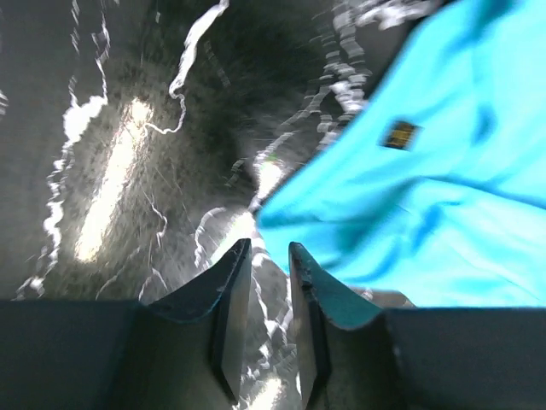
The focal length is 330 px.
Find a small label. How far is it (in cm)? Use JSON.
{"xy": [403, 132], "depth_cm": 19.9}
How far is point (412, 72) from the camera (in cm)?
18.7
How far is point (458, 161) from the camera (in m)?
0.212
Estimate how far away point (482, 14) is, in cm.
18.0
